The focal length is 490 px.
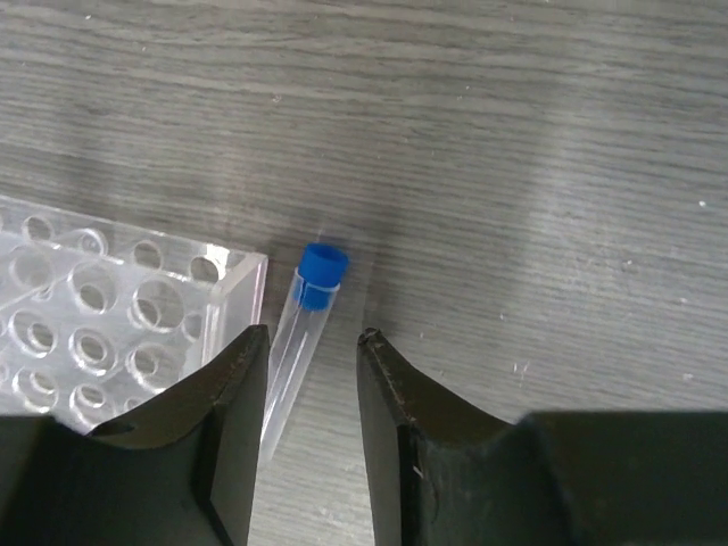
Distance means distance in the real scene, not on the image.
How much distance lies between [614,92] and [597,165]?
0.02 meters

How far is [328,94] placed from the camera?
0.13 meters

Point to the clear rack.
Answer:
(71,308)

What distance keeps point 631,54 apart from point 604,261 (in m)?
0.05

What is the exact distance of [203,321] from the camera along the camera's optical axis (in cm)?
15.0

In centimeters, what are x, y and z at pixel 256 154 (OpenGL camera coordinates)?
(-3.1, 3.4, -13.8)

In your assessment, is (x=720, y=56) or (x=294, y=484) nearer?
(x=720, y=56)

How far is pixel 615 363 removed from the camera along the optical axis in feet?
0.48

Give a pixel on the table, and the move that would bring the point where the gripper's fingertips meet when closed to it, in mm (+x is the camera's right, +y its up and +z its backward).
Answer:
[582,170], offset (72, 46, 17)

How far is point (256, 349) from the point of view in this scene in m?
0.12

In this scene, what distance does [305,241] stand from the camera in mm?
145

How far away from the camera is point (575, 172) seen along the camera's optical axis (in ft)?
0.43

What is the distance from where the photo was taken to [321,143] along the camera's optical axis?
13.6cm

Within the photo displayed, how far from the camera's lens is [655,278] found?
0.14 meters

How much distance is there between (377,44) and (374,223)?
47 mm

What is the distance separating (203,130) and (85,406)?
11.0 cm

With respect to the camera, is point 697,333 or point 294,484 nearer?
point 697,333

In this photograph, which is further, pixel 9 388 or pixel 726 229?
pixel 9 388

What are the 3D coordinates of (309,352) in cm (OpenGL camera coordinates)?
(-1.7, -2.5, -15.4)
